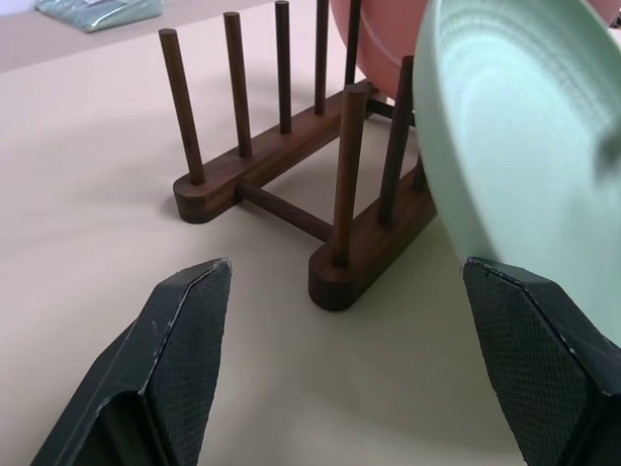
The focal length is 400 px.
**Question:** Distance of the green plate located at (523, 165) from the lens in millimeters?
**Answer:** 166 mm

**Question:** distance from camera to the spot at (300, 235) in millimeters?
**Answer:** 212 mm

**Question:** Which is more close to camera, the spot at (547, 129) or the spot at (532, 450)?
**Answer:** the spot at (532, 450)

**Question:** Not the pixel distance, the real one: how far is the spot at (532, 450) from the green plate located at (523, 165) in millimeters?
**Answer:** 127 mm

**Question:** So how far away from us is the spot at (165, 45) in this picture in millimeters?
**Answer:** 177 mm

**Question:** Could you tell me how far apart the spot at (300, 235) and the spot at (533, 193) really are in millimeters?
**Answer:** 109 mm

